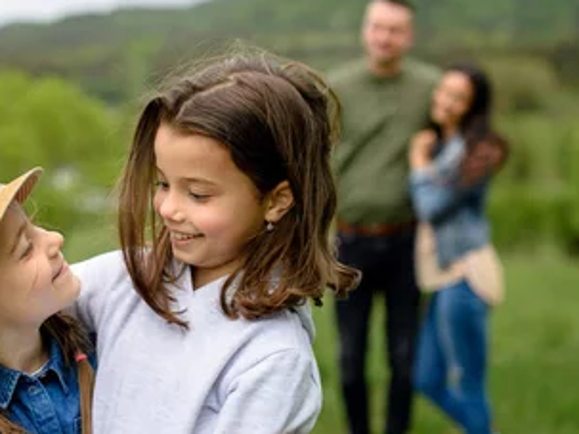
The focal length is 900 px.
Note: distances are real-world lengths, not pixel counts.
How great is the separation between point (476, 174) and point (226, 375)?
2.74m

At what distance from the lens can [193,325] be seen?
1.58 metres

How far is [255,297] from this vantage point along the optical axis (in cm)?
155

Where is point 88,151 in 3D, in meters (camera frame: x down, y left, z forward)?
(-1.18, 3.63, 16.22)

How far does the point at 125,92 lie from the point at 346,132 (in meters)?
12.1

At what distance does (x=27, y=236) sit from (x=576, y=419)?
14.8 feet

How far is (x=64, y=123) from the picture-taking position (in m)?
15.7

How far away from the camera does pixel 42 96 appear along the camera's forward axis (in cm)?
1511

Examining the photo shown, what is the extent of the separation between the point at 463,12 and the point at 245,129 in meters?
20.1

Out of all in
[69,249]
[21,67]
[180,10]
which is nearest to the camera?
[69,249]

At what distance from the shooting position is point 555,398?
18.6 ft

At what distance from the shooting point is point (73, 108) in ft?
51.5

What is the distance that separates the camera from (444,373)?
4.34 meters

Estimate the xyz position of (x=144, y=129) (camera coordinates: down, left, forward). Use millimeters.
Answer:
(-170, 280, 1731)

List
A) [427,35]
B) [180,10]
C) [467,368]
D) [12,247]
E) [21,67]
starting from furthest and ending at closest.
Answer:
[427,35], [180,10], [21,67], [467,368], [12,247]

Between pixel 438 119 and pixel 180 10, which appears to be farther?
pixel 180 10

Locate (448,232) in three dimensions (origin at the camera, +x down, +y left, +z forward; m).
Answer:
(0.07, -0.73, 4.16)

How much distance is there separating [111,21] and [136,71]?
1406 millimetres

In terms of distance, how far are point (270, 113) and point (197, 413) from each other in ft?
1.74

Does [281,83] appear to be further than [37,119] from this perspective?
No

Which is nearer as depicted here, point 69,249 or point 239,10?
point 69,249

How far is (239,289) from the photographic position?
1574mm

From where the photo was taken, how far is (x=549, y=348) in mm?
7358
